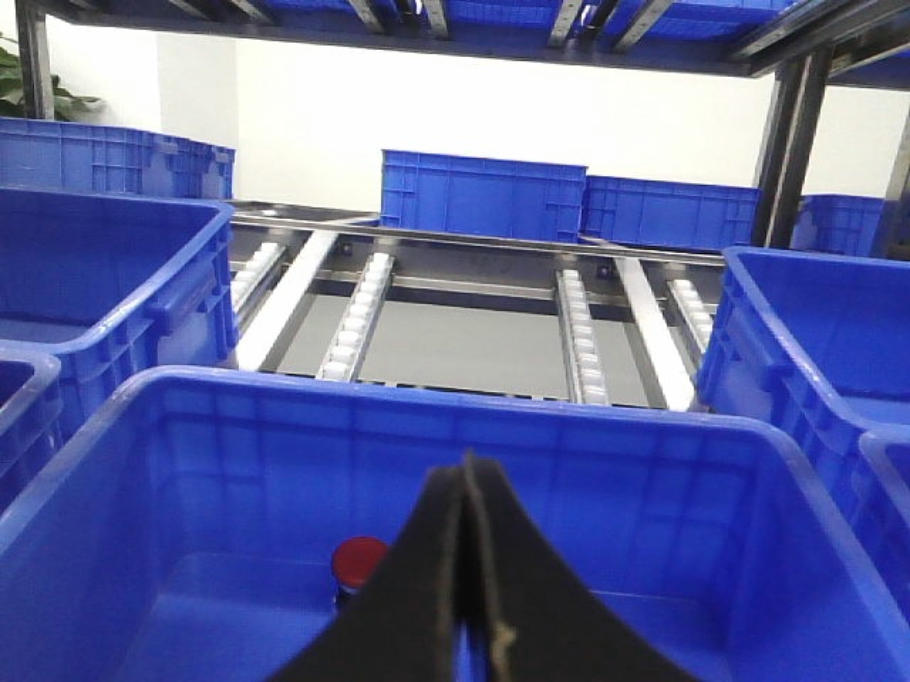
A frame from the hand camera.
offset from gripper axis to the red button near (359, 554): left by 6.4 cm; down by 22.4 cm
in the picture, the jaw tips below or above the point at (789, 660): above
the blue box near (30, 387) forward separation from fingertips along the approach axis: 30.0 cm
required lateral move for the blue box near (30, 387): left
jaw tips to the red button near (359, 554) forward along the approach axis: 27.1 cm
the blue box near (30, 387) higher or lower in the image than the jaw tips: higher
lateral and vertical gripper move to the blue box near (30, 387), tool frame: left by 26.8 cm; down by 12.0 cm
